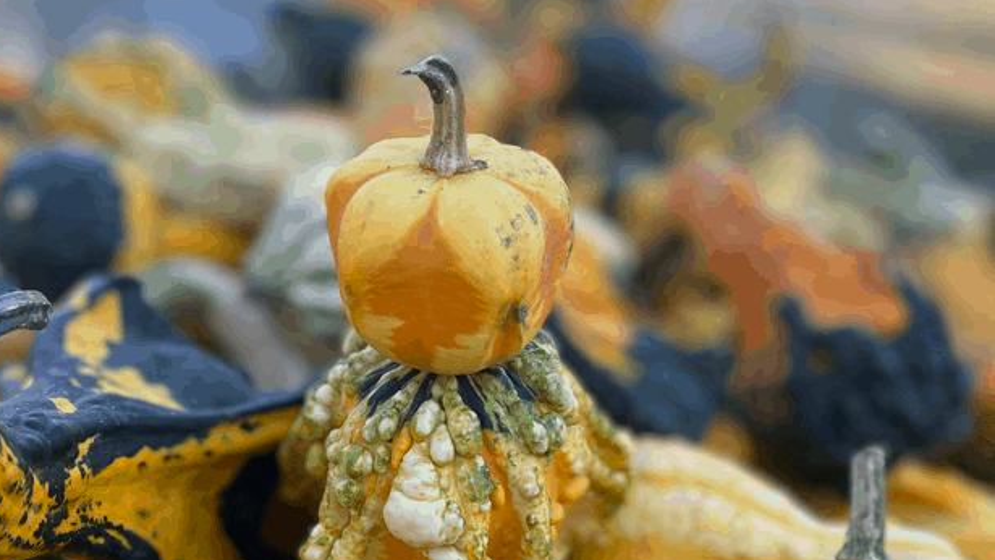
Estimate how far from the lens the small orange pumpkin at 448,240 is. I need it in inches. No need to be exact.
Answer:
15 inches
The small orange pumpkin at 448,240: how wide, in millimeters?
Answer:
68 millimeters
